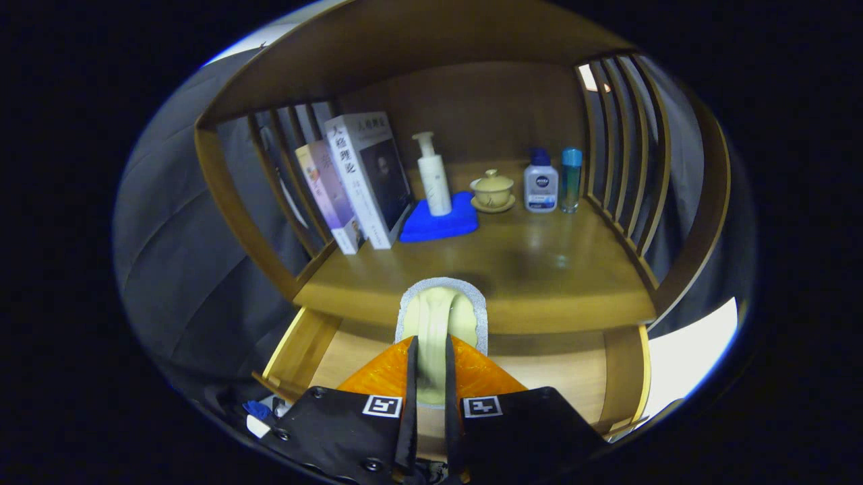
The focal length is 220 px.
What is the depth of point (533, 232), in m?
0.340
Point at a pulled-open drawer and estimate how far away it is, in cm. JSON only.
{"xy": [591, 364], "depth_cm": 22.3}
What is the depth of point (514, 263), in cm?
29.4
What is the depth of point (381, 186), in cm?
35.3
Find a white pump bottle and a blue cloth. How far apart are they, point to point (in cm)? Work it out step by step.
White pump bottle: pixel (433, 176), depth: about 36.5 cm
Blue cloth: pixel (427, 228), depth: about 37.8 cm
Gap across the image: about 10.5 cm
Depth gap = 37.8 - 36.5 = 1.3 cm
Distance = sqrt(gap across the image^2 + depth gap^2) = sqrt(10.5^2 + 1.3^2) = 10.6 cm
